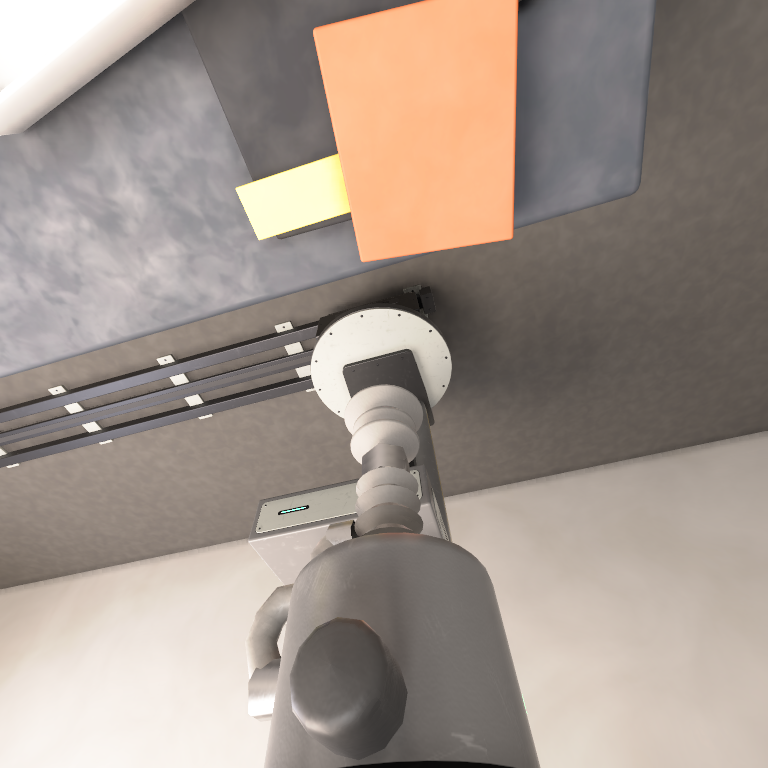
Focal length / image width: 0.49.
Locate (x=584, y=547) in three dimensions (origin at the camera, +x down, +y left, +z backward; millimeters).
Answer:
(651, -798, -1564)

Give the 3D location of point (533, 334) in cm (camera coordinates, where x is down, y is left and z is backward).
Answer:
(-18.1, -54.5, -143.3)

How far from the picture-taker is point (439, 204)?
0.360 meters

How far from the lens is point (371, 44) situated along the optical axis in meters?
0.296

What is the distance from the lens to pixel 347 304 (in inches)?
52.89

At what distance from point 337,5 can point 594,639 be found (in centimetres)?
170.2

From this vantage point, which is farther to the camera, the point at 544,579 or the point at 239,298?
the point at 544,579

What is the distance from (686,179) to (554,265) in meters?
0.415

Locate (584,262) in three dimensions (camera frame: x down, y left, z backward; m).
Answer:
(-0.398, -0.657, -1.287)

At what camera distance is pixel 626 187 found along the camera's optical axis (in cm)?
40.7

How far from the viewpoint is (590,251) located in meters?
1.267

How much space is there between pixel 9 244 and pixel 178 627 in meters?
1.914

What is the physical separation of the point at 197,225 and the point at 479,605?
45.8 centimetres

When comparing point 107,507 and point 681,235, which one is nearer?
point 681,235

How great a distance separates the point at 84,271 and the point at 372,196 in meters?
0.336

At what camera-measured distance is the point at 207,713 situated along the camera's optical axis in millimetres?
1461

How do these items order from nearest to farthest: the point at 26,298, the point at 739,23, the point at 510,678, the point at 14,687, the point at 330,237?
the point at 510,678, the point at 330,237, the point at 26,298, the point at 739,23, the point at 14,687

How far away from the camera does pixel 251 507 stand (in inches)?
76.09

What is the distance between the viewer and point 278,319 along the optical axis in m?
1.367

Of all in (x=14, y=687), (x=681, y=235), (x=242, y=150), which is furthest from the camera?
(x=14, y=687)

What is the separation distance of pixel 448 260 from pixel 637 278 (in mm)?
650

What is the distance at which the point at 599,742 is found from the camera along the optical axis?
3.686 feet

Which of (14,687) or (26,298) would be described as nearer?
(26,298)
